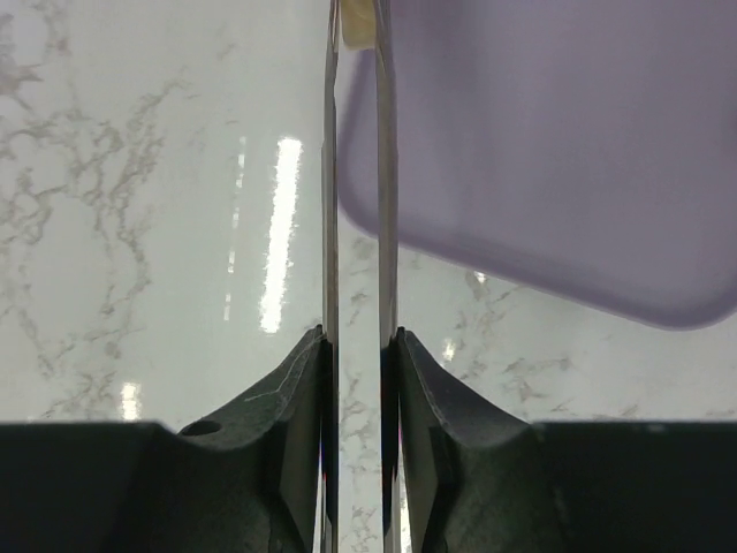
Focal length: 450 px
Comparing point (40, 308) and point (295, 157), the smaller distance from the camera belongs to point (295, 157).
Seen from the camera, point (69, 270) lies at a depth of 30 centimetres.
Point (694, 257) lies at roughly 23 centimetres from the camera.
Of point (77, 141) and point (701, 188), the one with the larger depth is point (77, 141).
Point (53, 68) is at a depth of 26 centimetres.
